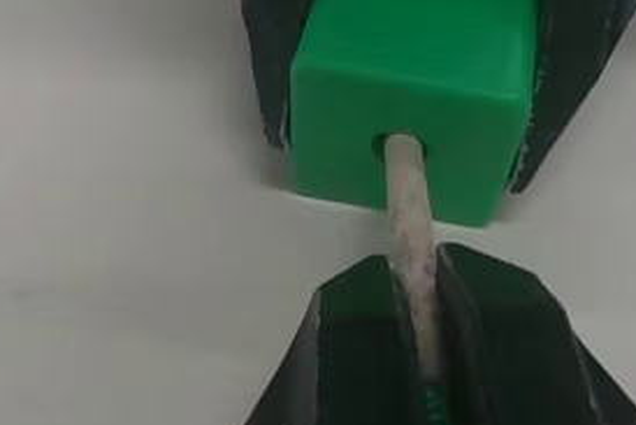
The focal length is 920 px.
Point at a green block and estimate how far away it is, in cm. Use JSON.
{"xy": [418, 35], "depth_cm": 10.9}
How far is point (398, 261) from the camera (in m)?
0.10
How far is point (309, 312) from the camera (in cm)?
8.2
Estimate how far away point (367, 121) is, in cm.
11.1
